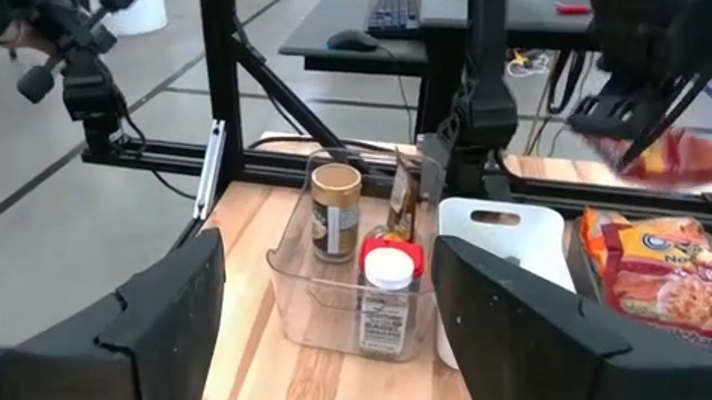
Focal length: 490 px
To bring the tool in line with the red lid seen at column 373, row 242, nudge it right.
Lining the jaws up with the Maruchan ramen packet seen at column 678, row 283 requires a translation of 30.8 centimetres right and 16.7 centimetres down.
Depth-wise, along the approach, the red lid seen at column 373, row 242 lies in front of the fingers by 36.4 centimetres.
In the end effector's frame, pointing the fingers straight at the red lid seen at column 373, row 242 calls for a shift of 8.2 centimetres right and 19.6 centimetres down.
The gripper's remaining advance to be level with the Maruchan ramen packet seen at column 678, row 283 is 24.2 centimetres.
